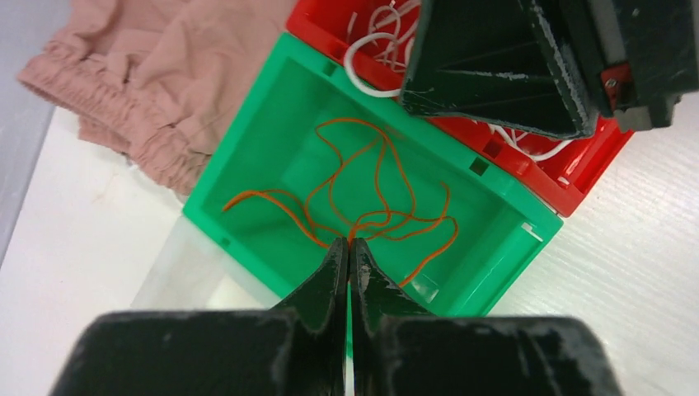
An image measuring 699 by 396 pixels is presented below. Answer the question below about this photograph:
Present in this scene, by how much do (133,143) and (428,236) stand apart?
216mm

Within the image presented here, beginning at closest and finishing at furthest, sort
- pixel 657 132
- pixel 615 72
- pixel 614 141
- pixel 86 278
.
pixel 615 72 < pixel 614 141 < pixel 657 132 < pixel 86 278

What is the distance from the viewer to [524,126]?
11.6cm

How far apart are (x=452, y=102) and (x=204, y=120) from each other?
0.556ft

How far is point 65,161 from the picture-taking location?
34.1 centimetres

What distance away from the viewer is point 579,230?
0.728 feet

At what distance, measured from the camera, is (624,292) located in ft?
0.712

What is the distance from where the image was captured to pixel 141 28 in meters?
0.281

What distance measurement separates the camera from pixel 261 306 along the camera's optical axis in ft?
0.947

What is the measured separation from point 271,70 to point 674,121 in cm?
23.2

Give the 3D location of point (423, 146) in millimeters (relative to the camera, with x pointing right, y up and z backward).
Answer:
(32, 25, -169)

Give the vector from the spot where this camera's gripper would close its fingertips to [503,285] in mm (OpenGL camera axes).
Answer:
(83, -28, -45)

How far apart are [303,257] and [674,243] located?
225 mm

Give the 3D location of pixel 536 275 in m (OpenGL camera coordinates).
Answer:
(0.118, -0.050, -0.230)

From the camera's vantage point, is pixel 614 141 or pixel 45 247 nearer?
pixel 614 141

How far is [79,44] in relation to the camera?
272 mm

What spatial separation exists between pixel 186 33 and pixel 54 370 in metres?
0.370

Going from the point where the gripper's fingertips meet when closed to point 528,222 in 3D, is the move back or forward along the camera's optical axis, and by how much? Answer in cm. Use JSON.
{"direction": "forward", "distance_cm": 3.2}

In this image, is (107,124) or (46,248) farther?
(46,248)

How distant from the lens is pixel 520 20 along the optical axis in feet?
0.314

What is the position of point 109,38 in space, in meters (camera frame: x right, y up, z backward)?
(-0.198, 0.129, -0.283)

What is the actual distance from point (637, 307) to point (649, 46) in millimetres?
208

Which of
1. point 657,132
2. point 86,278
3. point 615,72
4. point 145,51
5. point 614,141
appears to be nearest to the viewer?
point 615,72

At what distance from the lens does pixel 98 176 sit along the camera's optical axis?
0.330 meters

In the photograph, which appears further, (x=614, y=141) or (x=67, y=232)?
(x=67, y=232)

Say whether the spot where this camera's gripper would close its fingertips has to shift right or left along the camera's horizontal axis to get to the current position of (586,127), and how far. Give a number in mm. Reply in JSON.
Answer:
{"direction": "right", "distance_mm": 69}

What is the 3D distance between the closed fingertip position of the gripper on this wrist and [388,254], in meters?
0.110
